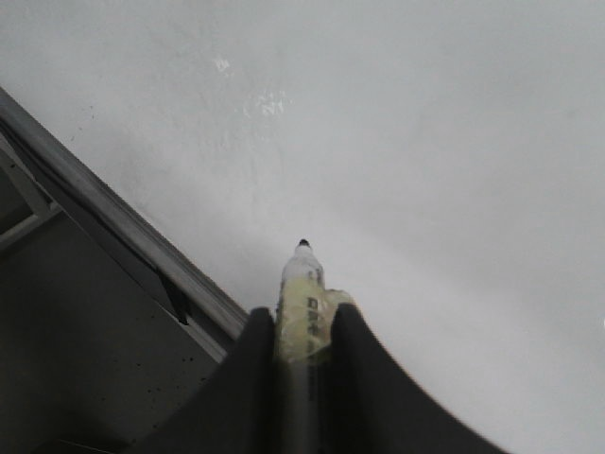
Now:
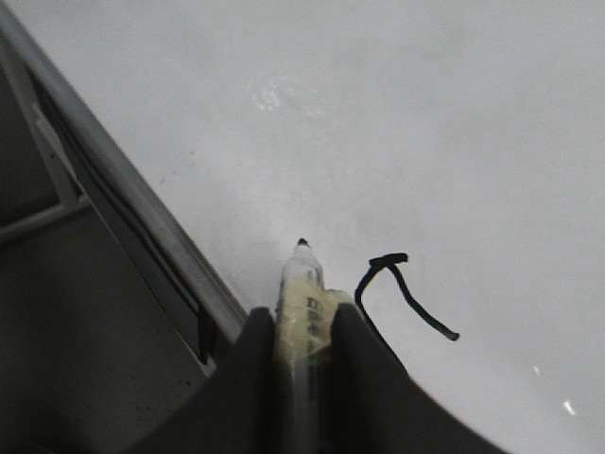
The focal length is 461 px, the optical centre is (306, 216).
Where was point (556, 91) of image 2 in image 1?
out of view
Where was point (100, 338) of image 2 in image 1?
[100, 333]
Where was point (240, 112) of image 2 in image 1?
[120, 60]
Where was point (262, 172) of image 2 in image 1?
[148, 109]
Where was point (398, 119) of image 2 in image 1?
[245, 34]
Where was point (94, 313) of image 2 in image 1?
[89, 311]
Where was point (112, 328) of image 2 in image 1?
[110, 322]
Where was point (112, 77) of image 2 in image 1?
[11, 57]
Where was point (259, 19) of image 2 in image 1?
out of view
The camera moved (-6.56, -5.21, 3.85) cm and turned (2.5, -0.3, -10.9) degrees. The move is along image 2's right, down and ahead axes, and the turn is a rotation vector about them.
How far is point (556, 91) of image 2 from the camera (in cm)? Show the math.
Same point in image 1: out of view, so can't triangulate
Depth by eye ~ 22.2 cm
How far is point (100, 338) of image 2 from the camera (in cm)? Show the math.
Same point in image 1: (100, 333)
Lens distortion: small
Without the rotation = (100, 333) rotated by (-2.5, 0.3, 10.9) degrees = (80, 313)
Disparity in y = 313 - 338 = -25 px
Pixels from centre = 313 - 216 = 97 px
Depth = (focal length * move down - pixels from centre * move ahead) / disparity = (461 * (-5.21) - 97 * 3.85) / (-25) = (-2401.81 - 373.45) / (-25) = -2775.26 / (-25) = 111.0 cm
